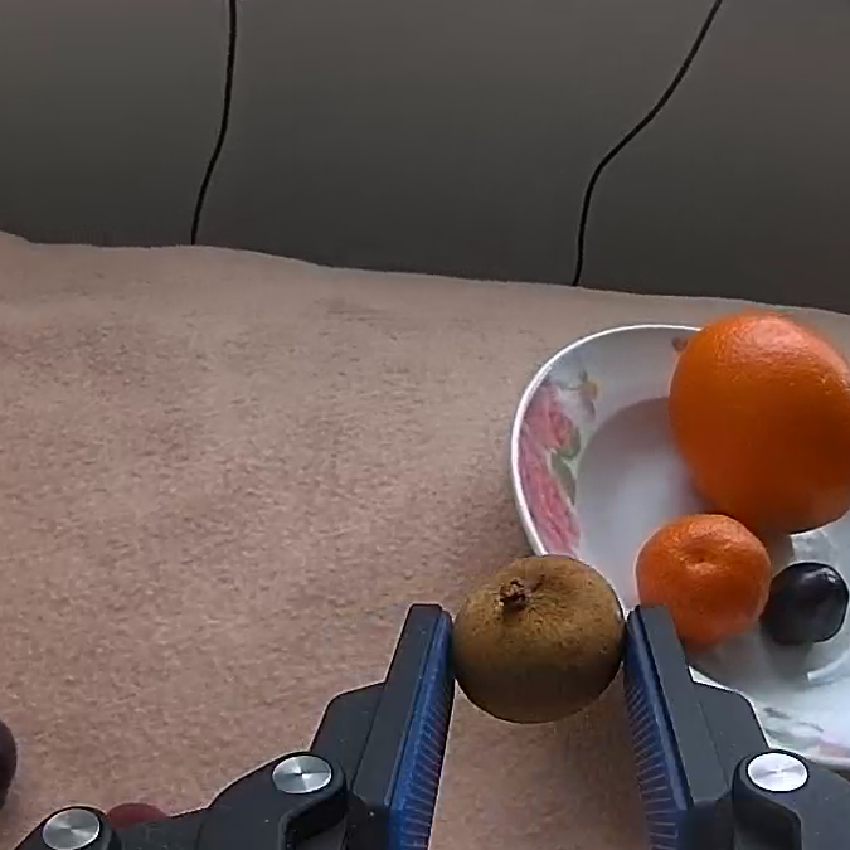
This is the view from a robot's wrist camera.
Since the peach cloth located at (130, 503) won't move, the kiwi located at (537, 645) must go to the left in the image to meet it.
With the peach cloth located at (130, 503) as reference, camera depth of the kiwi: closer.
